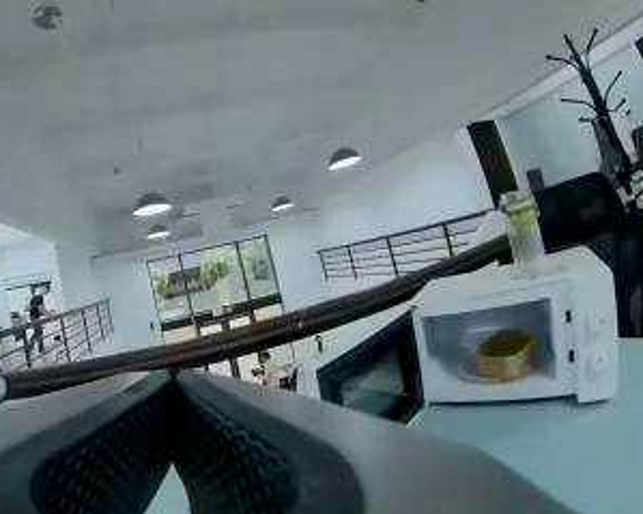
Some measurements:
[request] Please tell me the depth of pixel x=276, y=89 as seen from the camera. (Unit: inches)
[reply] Maybe 183.4 inches.
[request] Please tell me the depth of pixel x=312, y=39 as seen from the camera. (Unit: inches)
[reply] Maybe 150.8 inches.
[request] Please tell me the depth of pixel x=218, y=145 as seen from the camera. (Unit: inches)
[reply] Maybe 223.7 inches.
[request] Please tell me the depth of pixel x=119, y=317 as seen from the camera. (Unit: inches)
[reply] Maybe 279.4 inches.
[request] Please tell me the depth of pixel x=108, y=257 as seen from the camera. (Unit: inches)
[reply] Maybe 272.7 inches.
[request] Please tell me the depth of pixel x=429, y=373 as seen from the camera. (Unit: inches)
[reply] Maybe 33.0 inches.
